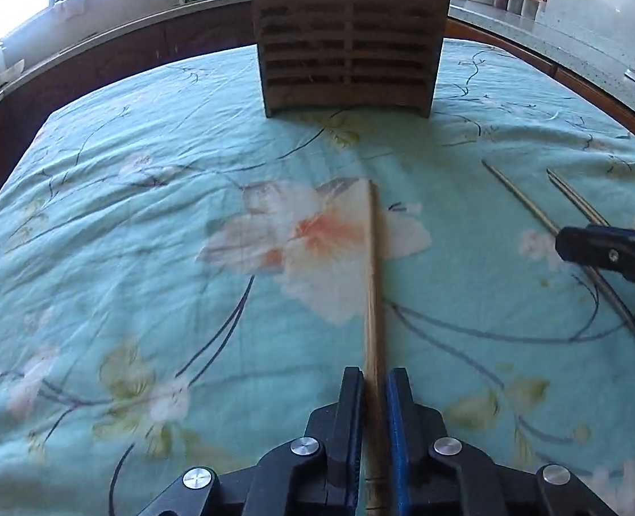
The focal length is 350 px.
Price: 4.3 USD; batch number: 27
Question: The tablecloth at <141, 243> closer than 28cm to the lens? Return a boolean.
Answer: True

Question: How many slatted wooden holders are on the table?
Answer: There is one slatted wooden holder.

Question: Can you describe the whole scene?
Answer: A table is covered with a light blue-green cloth printed with flowers, leaves and dark stems. A black gripper at the bottom holds a thin wooden stick, and more thin sticks are on the right near another black gripper part. A slatted wooden holder stands at the back, with a counter visible behind the table.

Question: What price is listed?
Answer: 4.3 USD

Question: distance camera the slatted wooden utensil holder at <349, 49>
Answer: 23.9cm

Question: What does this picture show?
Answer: A black gripper is holding a thin wooden stick over a floral cloth, with a slatted wooden holder standing further back.

